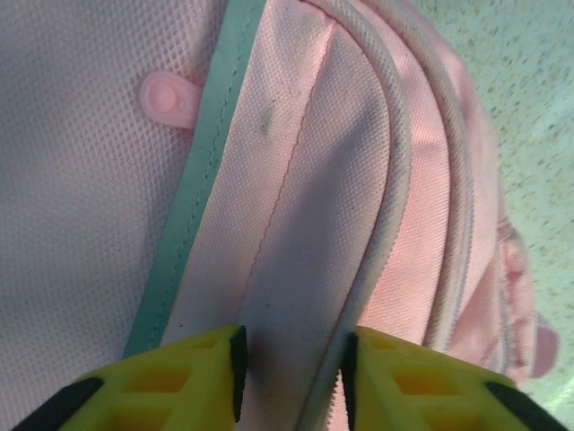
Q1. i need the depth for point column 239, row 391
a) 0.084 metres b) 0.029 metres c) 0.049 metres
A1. a) 0.084 metres

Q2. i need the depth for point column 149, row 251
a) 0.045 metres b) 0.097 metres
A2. b) 0.097 metres

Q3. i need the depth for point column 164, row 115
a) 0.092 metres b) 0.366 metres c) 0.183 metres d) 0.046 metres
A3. a) 0.092 metres

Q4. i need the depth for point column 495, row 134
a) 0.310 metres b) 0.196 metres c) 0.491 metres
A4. b) 0.196 metres

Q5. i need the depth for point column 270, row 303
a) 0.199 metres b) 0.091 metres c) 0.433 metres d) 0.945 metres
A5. b) 0.091 metres

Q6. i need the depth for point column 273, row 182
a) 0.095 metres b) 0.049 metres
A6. a) 0.095 metres

